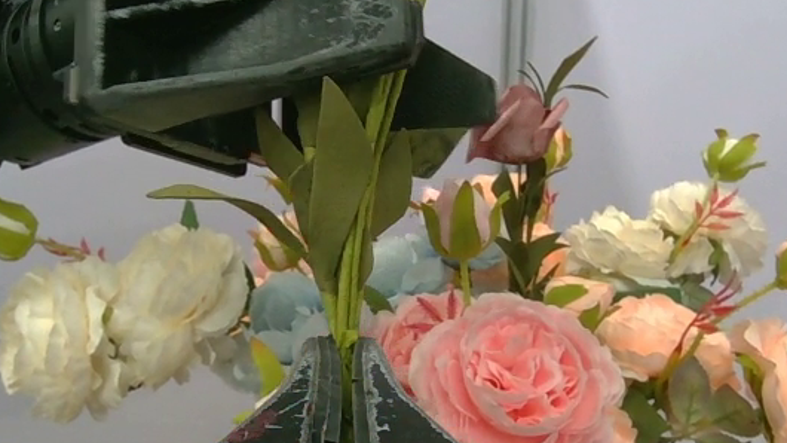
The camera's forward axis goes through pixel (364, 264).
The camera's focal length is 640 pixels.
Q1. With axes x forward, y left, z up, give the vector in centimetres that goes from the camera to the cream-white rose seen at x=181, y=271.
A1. [28.2, 8.0, -0.3]

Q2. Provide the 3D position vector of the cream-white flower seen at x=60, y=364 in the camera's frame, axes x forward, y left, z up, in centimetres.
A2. [27.0, 12.8, -4.2]

